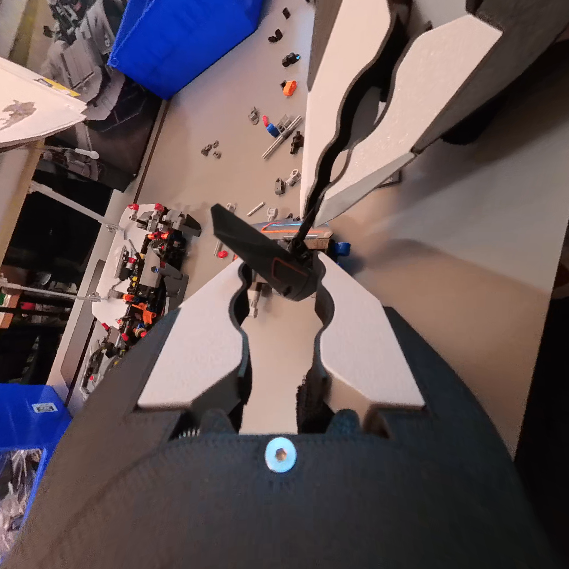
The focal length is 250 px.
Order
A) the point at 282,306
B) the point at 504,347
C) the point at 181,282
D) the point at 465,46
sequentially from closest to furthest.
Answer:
the point at 465,46
the point at 504,347
the point at 282,306
the point at 181,282

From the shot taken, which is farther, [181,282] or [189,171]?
[189,171]

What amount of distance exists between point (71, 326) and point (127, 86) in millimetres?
519

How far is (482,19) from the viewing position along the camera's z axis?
0.275 ft

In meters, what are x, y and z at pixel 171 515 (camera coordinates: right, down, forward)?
(-0.019, 0.038, 0.042)

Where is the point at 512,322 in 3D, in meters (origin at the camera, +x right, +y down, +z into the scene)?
(0.117, 0.019, 0.130)

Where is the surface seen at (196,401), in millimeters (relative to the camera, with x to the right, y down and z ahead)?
(-22, 29, 63)

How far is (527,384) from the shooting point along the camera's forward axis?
12.2cm

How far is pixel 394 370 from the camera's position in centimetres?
7.1

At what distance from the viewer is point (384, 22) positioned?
0.10 metres

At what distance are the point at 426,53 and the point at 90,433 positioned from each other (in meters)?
0.16

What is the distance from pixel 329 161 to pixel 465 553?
0.14 meters

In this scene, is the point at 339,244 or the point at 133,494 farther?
the point at 339,244

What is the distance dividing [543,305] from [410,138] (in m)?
0.10

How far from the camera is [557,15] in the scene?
7.5cm

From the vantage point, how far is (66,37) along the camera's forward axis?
412 mm

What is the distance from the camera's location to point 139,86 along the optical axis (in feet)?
1.62

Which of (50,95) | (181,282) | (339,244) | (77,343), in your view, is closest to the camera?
(339,244)

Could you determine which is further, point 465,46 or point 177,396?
point 465,46

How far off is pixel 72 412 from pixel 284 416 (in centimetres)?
46.6

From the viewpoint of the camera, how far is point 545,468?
12.1cm

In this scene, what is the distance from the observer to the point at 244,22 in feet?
1.12

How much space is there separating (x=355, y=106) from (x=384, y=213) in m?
0.08
